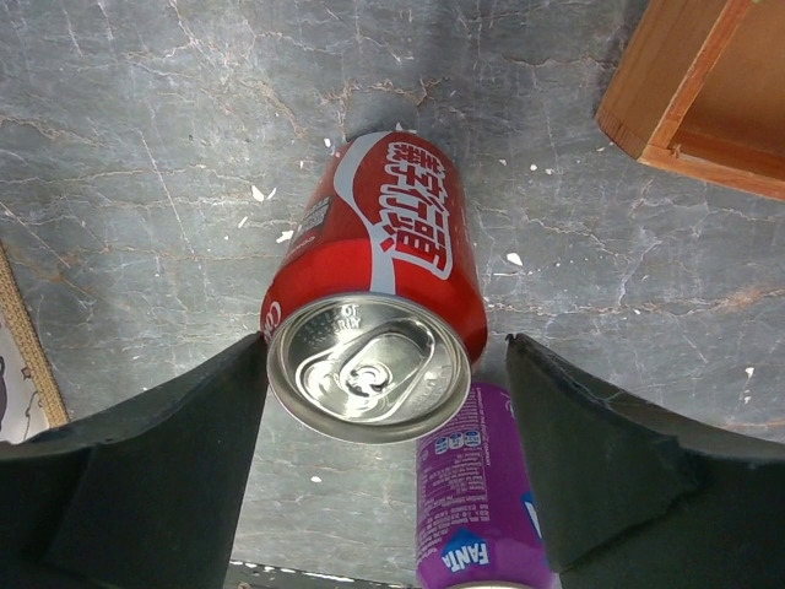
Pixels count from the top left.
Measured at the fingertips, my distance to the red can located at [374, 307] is 1.6 in.
